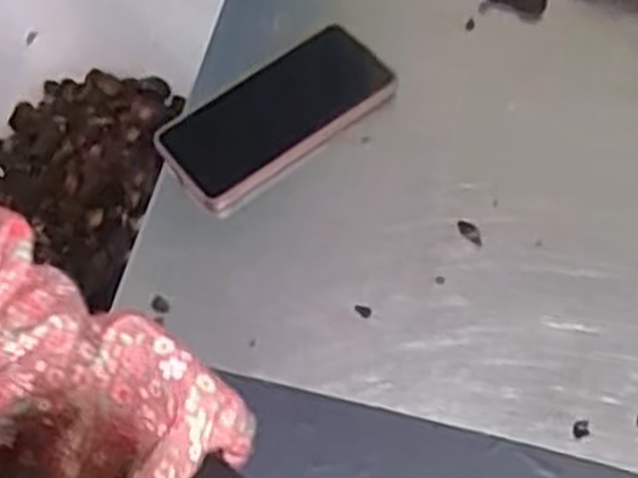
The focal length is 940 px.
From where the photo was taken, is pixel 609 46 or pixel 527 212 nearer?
pixel 527 212

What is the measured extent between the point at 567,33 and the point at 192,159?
0.288 metres

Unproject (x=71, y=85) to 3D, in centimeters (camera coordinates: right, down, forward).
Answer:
(-32.4, -20.1, 121.2)

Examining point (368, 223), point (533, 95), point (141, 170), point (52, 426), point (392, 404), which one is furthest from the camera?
point (141, 170)

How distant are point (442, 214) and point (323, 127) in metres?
0.098

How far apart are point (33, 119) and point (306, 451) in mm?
790

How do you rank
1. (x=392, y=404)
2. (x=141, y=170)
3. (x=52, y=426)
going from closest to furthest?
1. (x=52, y=426)
2. (x=392, y=404)
3. (x=141, y=170)

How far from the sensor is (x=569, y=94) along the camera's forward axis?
2.130 feet

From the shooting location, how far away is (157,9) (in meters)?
1.104

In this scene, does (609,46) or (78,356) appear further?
(609,46)

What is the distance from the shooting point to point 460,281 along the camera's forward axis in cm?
56.1

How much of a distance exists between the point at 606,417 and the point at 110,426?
276mm

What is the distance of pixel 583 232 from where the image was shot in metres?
0.583

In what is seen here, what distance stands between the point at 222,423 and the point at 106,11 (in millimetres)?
862

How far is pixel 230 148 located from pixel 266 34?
12.7cm

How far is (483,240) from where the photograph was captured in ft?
1.891

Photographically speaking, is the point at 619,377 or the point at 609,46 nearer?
the point at 619,377

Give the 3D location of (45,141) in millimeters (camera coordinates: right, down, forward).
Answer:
(-335, -120, 1136)

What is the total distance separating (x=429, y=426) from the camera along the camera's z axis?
0.515m

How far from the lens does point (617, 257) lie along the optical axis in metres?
0.571

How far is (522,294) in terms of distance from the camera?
1.826 ft

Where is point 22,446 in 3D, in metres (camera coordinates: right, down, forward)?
(-0.124, 0.087, 0.389)

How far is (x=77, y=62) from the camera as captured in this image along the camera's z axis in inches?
47.05
